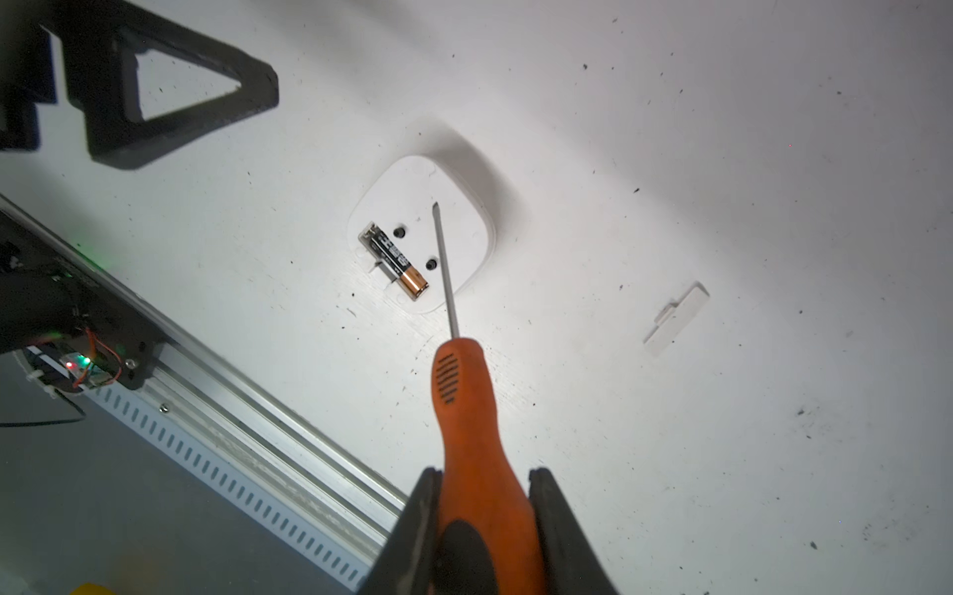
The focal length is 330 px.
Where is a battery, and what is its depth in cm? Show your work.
Pixel: (395, 263)
Edge pixels: (365, 229), (421, 294)
Size in the image = √((421 - 365)² + (294 - 229)²) = 86 px
Real size ≈ 5.9 cm
Distance from the camera = focal length · real size / size in the image = 330 · 5.9 / 86 = 22.6 cm
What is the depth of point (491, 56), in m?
0.233
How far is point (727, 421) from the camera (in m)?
0.266
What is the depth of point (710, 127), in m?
0.225
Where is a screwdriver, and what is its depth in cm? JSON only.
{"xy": [488, 538], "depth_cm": 6.0}
